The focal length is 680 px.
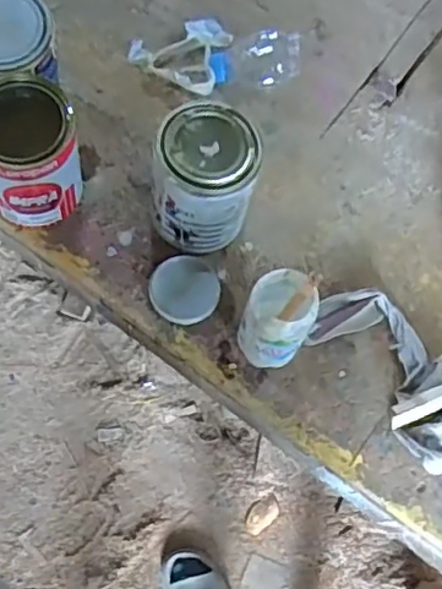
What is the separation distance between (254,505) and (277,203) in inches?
33.51

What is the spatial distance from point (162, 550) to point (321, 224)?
36.12 inches

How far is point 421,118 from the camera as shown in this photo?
91.4 cm

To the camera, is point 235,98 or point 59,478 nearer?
point 235,98

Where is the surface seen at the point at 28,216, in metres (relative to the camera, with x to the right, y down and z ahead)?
(-0.212, -0.085, 0.756)

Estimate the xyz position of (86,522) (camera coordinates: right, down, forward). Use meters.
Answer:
(-0.299, 0.507, 1.461)

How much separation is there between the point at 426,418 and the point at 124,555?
0.940 meters

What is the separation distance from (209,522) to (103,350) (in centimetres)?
45.6

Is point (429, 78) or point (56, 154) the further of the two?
point (429, 78)

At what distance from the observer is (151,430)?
151.9cm

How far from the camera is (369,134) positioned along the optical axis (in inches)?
35.12

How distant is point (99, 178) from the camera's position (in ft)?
2.707

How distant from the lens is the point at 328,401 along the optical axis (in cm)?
75.0

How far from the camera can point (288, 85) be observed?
90.7 cm

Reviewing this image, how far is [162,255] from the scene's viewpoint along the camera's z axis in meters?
0.795

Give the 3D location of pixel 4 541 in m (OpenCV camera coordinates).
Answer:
(-0.473, 0.538, 1.412)

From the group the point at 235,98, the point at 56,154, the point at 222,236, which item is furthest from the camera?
the point at 235,98

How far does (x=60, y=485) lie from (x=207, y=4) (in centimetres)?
102.5

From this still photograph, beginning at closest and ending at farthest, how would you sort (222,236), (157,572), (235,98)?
(222,236) → (235,98) → (157,572)

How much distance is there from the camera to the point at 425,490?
2.375ft

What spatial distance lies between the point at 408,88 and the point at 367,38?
0.280 ft

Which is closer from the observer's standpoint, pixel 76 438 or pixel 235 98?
pixel 235 98

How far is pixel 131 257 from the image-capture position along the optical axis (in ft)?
2.586
